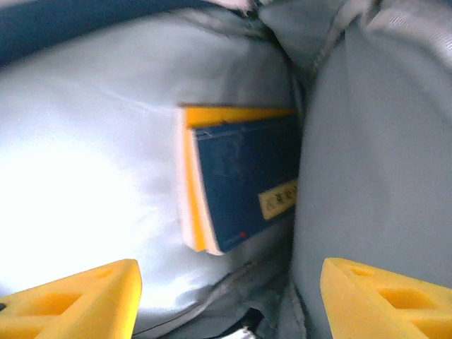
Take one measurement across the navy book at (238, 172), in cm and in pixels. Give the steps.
Physical span ≈ 14.4 cm
Edge pixels: (238, 107), (238, 244)
Span in the image = 244 − 107 = 137 px
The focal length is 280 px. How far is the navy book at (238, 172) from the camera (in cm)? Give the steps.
Depth = focal length × physical span / span in the image = 280 × 14.4 / 137 = 29.4 cm
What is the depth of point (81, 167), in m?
0.223
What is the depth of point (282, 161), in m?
0.336
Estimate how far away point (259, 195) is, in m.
0.305
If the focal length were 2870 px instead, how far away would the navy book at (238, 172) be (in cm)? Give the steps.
Depth = focal length × physical span / span in the image = 2870 × 14.4 / 137 = 301.7 cm
